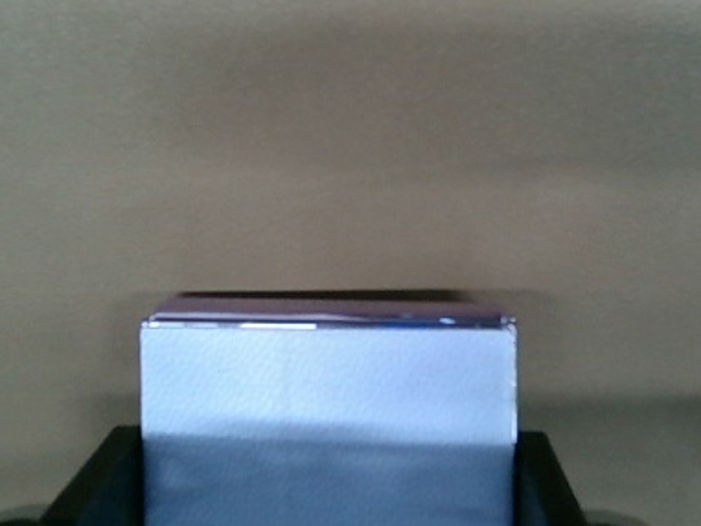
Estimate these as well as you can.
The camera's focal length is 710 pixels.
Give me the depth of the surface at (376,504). ~14.1 cm
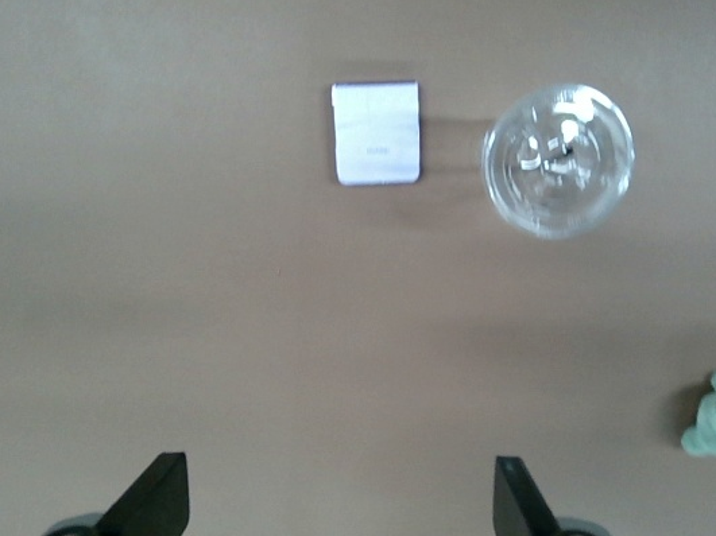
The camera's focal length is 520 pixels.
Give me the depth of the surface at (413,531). ~58.5 cm
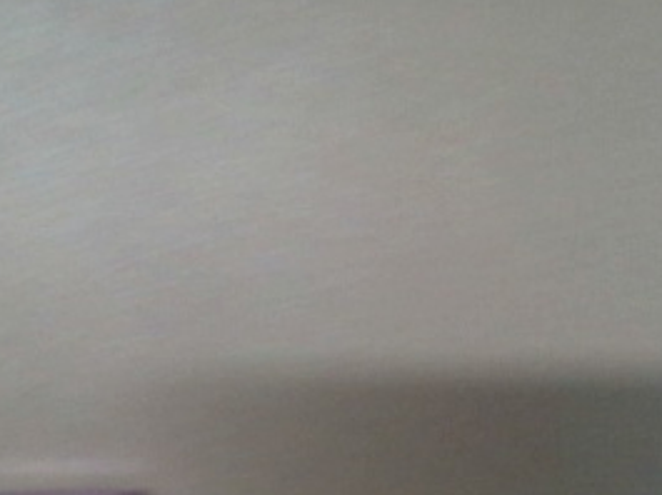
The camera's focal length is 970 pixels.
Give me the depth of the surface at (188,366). ~18.2 cm
